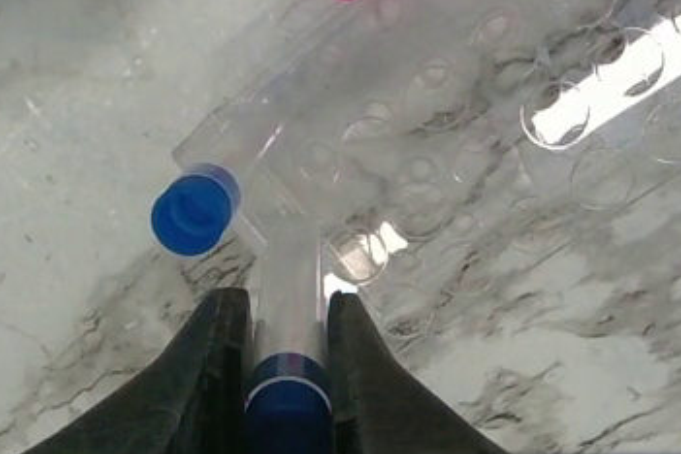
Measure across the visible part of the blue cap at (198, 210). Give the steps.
Real span ≈ 1.2 cm
Endpoints: (172, 184), (222, 235)
Apparent span = √((222 - 172)² + (235 - 184)²) = 71 px
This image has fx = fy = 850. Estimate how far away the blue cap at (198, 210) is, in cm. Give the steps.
Distance = focal length · real span / apparent span = 850 · 1.2 / 71 = 14.4 cm
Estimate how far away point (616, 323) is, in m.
0.240
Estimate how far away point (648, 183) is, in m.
0.225
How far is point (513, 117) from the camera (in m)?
0.223
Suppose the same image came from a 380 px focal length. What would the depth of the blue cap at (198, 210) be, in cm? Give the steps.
Distance = focal length · real span / apparent span = 380 · 1.2 / 71 = 6.4 cm
